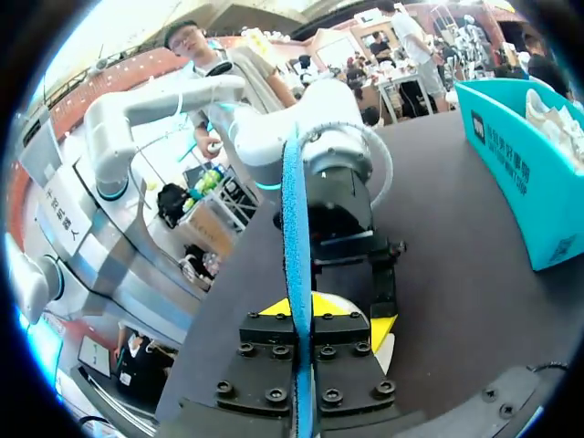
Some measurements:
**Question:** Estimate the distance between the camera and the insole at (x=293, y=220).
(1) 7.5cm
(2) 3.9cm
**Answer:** 1

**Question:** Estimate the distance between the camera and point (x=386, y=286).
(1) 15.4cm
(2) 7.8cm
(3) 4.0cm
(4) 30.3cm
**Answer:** 1

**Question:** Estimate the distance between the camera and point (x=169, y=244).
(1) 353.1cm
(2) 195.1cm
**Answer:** 2

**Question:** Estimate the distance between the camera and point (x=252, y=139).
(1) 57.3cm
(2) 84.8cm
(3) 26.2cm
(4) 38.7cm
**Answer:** 3

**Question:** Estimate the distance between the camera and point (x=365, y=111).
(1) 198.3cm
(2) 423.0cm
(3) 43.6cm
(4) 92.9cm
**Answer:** 1

